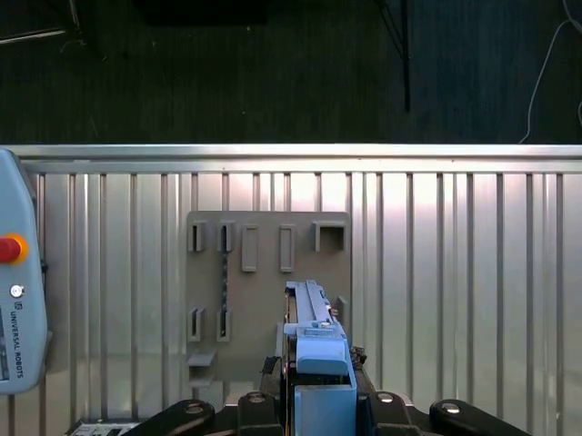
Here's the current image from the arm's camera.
Which is farther from the spot the photo was taken from, the grey fixture plate located at (265,255) or the disk located at (314,337)?
=> The grey fixture plate, by depth.
Which is farther from the spot the photo was taken from, the point at (248,84) or the teach pendant located at (14,310)?
=> The point at (248,84), by depth.
Find the distance between the point at (84,217) and the camera.
=> It's about 45.8 centimeters away.
Distance of the point at (370,274) from the lens?
=> Around 46.3 centimeters.
Checking: how far is the point at (519,307) from my camera right now?
=> The camera is 46.6 centimeters from the point at (519,307).
